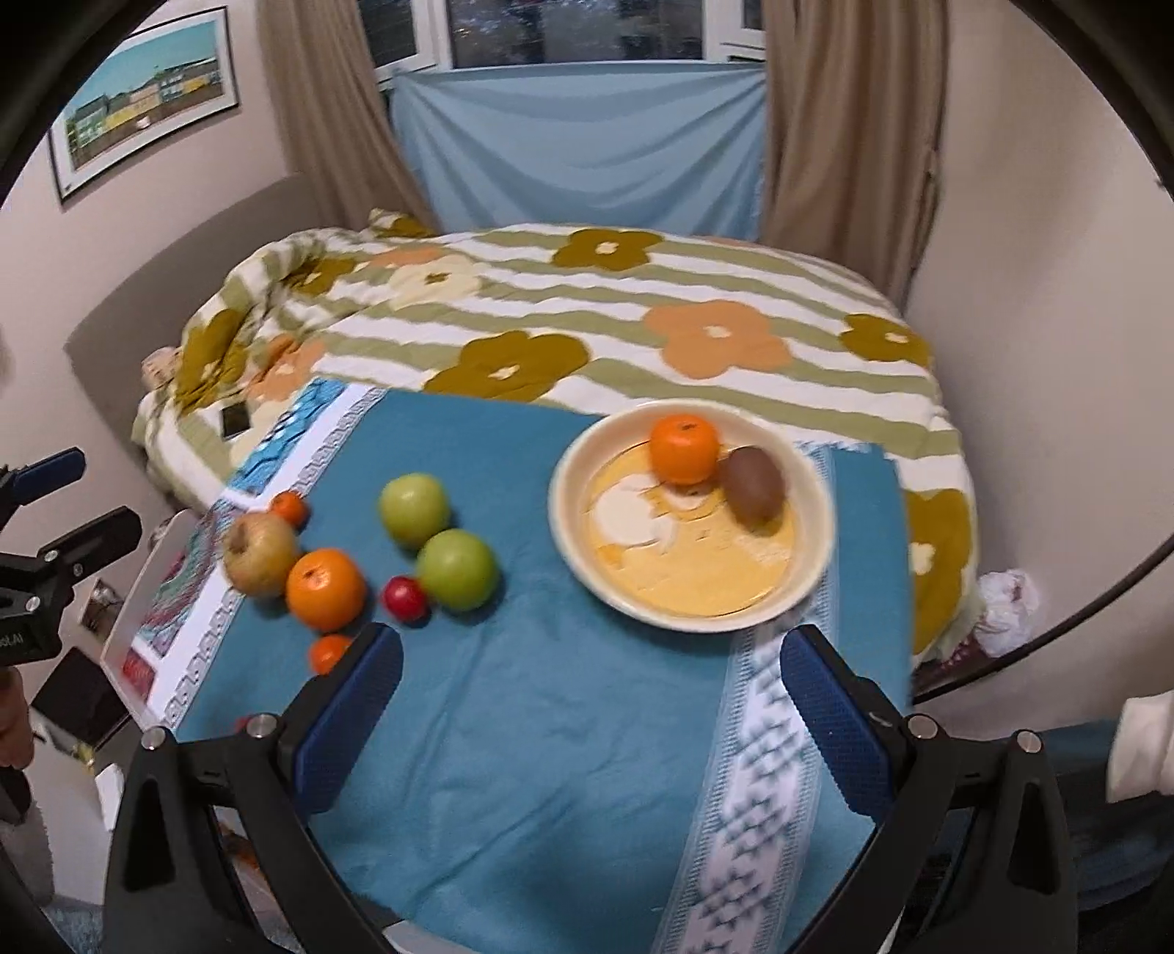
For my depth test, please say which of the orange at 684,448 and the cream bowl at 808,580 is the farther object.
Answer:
orange
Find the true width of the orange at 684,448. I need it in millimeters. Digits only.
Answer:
55
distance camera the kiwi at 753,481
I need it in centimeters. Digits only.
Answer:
30.5
